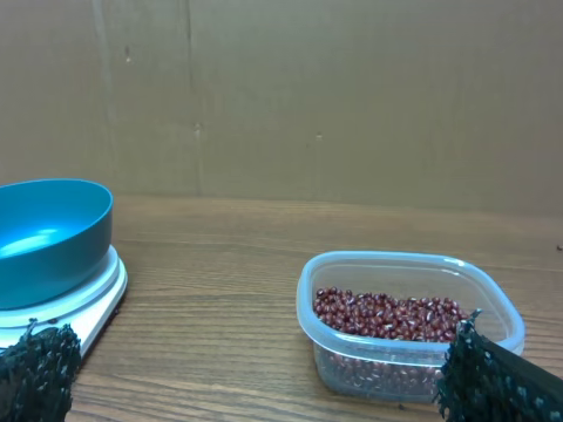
Q1. If you stood in front of the camera, facing it, which way, left or right, would you turn your head to look straight at the container located at (374, 368)?
A1. left

Q2. Tapping the container located at (374, 368) on its right edge sends it which way, toward the centre or away from the centre of the image?
A2. toward the centre

